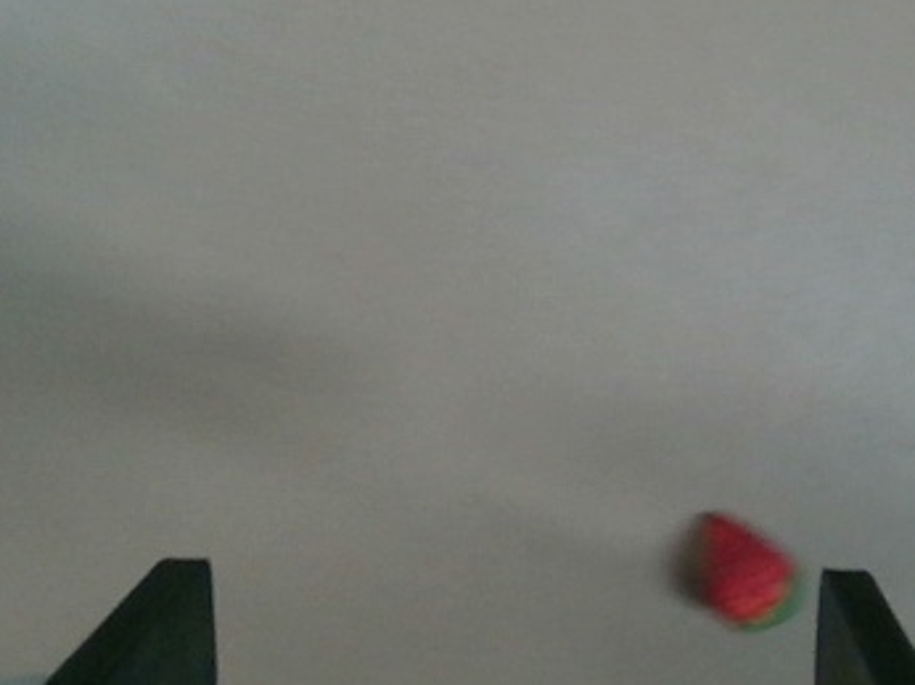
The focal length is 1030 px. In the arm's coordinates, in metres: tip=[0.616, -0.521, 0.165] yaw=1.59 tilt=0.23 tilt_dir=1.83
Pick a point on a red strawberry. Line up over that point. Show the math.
Red strawberry: at (747, 577)
Going straight down, the gripper lands at: (437, 420)
Gap right in the picture ~ 0.096 m
Gap up in the picture ~ -0.054 m
Picture right, in the arm's axes = (cos(yaw), sin(yaw)) = (cos(1.59), sin(1.59)) = (-0.019, 1.000)
Picture up, in the arm's axes = (-sin(yaw), cos(yaw)) = (-1.000, -0.019)
Move = gap right * picture right + gap up * picture up = 0.096 * (-0.019, 1.000) + (-0.054) * (-1.000, -0.019) = (0.052, 0.097) m
New position = tip + move = (0.616, -0.521) + (0.052, 0.097) = (0.668, -0.424) m
Distance to move = sqrt(0.052**2 + 0.097**2) = 0.110 m
Lined up already (within 0.02 m)? 0.110 >= 0.02, so no
